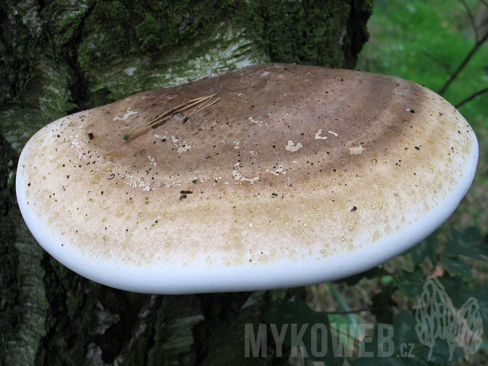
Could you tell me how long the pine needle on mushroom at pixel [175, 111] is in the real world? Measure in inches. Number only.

1.8

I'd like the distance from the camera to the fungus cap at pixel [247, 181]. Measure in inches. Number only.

6.0

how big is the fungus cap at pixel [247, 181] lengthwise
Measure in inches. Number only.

6.6

